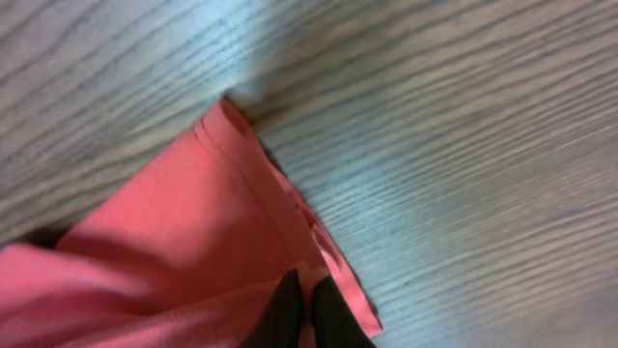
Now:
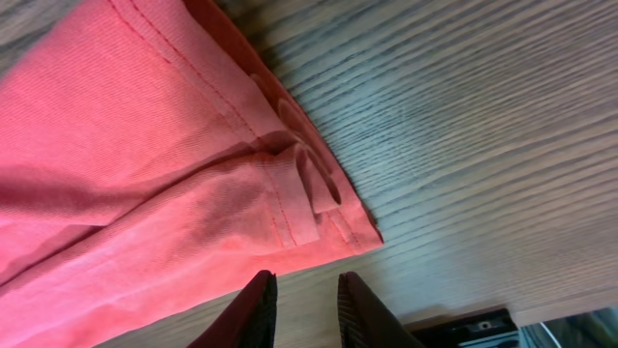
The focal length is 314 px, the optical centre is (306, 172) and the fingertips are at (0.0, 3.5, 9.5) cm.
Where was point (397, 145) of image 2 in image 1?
[388, 251]
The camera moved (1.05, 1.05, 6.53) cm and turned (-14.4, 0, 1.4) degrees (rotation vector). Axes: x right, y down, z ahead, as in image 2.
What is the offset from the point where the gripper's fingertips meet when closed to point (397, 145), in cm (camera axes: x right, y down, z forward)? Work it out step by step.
In image 1: (388, 251)
Lens distortion: small
With the camera's turn undone = (388, 251) rotated by (14.4, 0, -1.4) degrees = (386, 169)
Shift in y = 169 - 145 = 24 px
Pixels from centre = 169 - 172 = -3 px
Depth = (focal length * move down - pixels from centre * move ahead) / shift = (314 * 1.05 - (-3) * 6.53) / 24 = (329.7 - (-19.59)) / 24 = 349.29 / 24 = 14.6 cm
Right of the camera = (x - centre x) * depth / focal length = (397 - 306) * 14.6 / 314 = 4.2 cm
Down from the camera = (y - centre y) * depth / focal length = (145 - 172) * 14.6 / 314 = -1.3 cm
From the fingertips = (right, down, depth) - fingertips = (4.2, -1.3, 14.6) - (0.0, 3.5, 9.5) = (4.2, -4.8, 5.1) cm
Would the fingertips close on that exact spot? no
